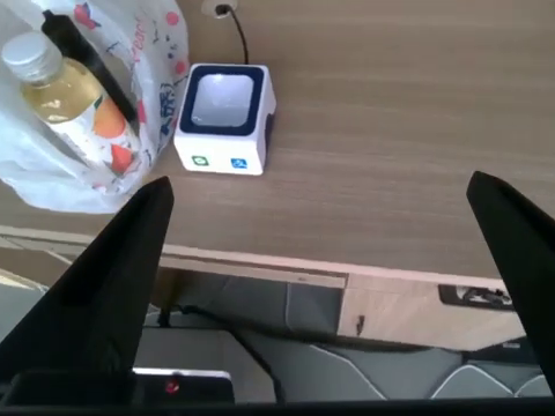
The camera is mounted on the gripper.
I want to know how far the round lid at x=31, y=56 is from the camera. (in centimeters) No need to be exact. About 30 centimeters
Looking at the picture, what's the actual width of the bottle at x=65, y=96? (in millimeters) About 60 millimeters
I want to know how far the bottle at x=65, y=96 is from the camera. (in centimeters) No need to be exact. About 33 centimeters
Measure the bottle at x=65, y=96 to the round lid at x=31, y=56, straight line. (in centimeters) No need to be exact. About 4 centimeters
